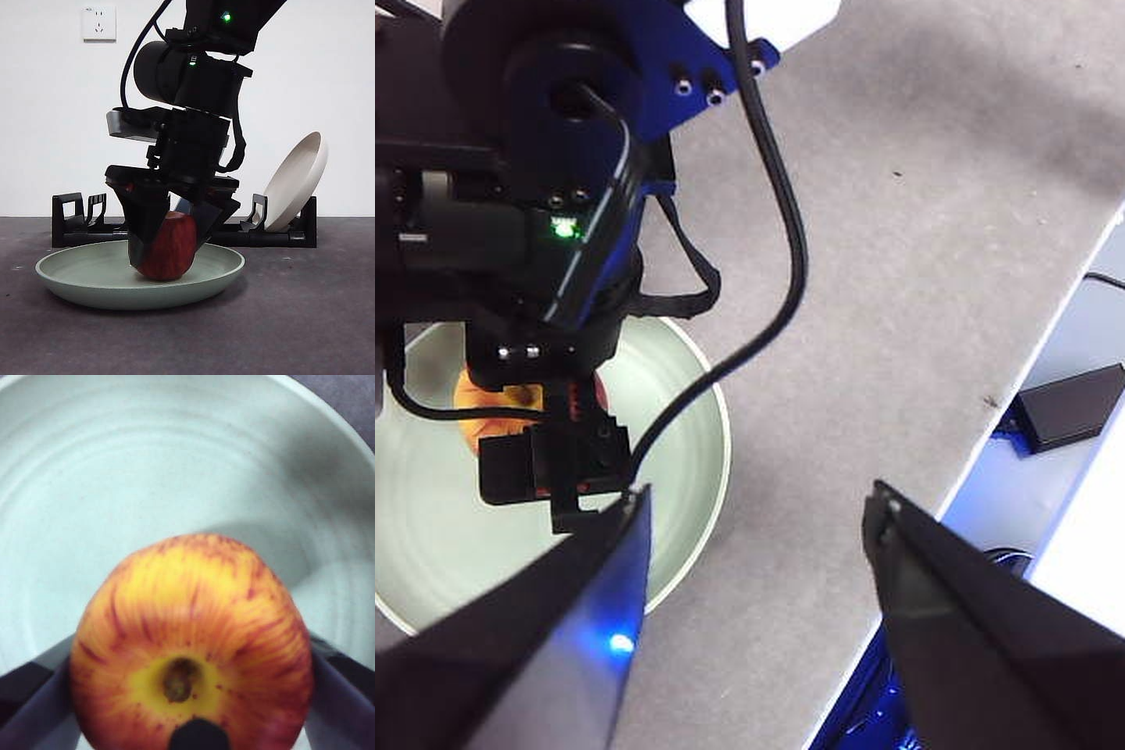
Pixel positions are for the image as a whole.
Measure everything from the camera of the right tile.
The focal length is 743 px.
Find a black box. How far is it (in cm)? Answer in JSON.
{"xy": [1068, 405], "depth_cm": 120.9}
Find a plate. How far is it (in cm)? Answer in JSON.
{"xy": [690, 437], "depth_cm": 41.2}
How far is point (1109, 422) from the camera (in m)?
0.404
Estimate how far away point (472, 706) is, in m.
0.067
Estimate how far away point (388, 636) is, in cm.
37.4
